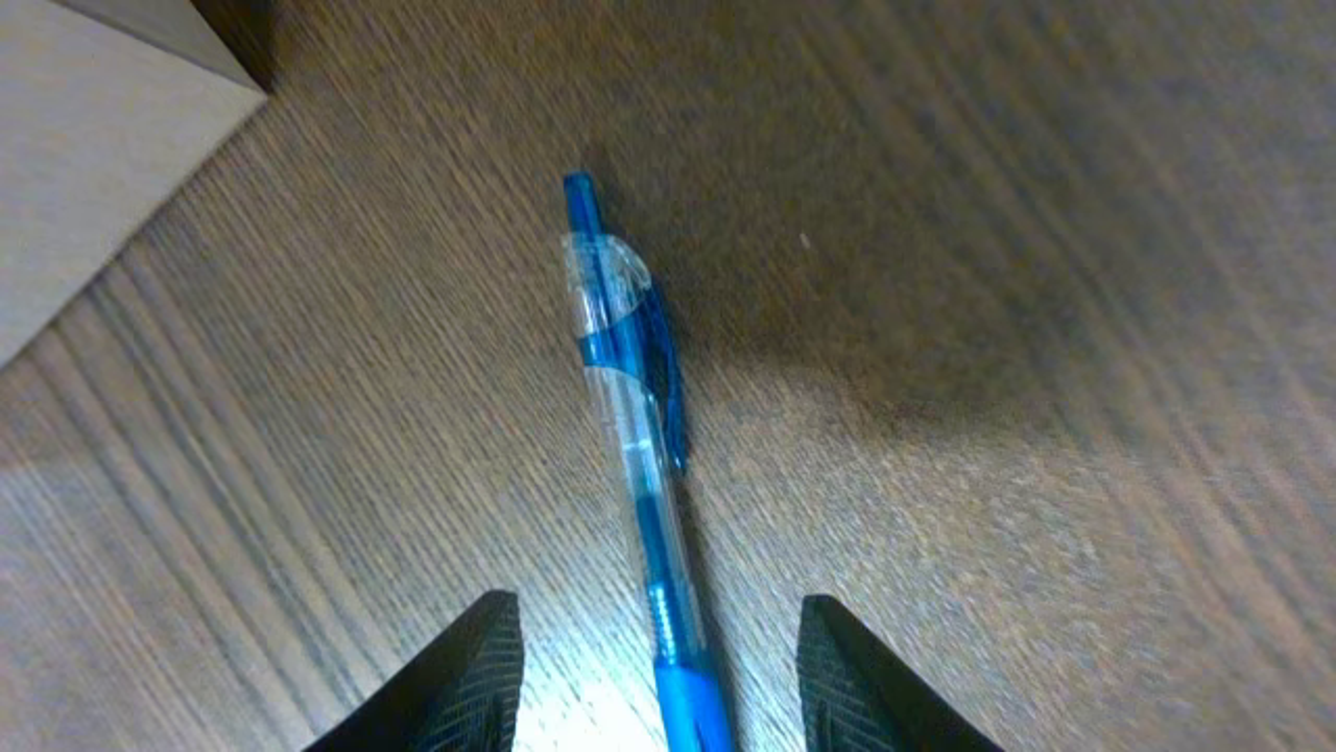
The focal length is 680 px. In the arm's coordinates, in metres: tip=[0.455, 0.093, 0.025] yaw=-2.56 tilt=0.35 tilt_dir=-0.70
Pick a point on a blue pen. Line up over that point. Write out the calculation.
Blue pen: pixel (629, 354)
Where the gripper would land: (677, 553)
Offset right in the image ~ -0.008 m
Offset up in the image ~ 0.037 m
Image right, in the arm's axes = (cos(yaw), sin(yaw)) = (cos(-2.56), sin(-2.56)) = (-0.836, -0.549)
Image up, in the arm's axes = (-sin(yaw), cos(yaw)) = (0.549, -0.836)
Move = offset right * image right + offset up * image up = -0.008 * (-0.836, -0.549) + 0.037 * (0.549, -0.836) = (0.027, -0.027) m
New position = tip + move = (0.455, 0.093) + (0.027, -0.027) = (0.482, 0.066) m
Length of the move = sqrt(0.027**2 + (-0.027)**2) = 0.038 m
Lined up before moving (within 0.02 m)? 0.038 >= 0.02, so no
